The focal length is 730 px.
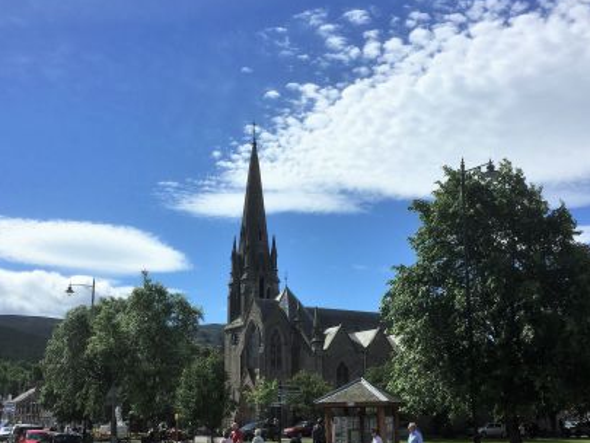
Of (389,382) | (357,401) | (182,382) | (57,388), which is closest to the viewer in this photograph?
(357,401)

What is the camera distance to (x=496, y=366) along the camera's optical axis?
2720 centimetres

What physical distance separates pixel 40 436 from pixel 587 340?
88.6 feet

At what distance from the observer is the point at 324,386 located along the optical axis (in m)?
69.1

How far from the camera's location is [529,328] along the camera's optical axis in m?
26.3

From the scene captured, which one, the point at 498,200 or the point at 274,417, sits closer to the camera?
the point at 498,200

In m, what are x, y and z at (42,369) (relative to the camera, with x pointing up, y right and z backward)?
(-11.21, -19.11, -54.42)

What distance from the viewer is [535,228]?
28.6m

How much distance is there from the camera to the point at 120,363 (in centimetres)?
4057

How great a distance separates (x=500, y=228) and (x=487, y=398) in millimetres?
6633

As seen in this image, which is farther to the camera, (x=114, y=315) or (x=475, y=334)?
(x=114, y=315)

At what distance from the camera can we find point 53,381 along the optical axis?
159 ft

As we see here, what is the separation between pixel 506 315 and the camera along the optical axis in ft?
90.7

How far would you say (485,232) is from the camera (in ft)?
94.6

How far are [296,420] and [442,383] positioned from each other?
51.2 meters

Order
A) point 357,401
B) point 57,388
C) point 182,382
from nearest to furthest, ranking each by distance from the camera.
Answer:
point 357,401 < point 182,382 < point 57,388

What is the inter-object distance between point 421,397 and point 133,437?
172 feet

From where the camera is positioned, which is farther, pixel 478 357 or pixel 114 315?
pixel 114 315

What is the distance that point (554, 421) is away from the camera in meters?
75.1

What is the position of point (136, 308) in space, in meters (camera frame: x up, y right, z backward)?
(-4.93, -9.02, -41.02)

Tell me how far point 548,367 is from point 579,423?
48.0 meters

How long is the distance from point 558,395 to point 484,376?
8.60ft

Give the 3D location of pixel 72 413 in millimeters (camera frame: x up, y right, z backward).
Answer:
(-14337, -16677, -53687)
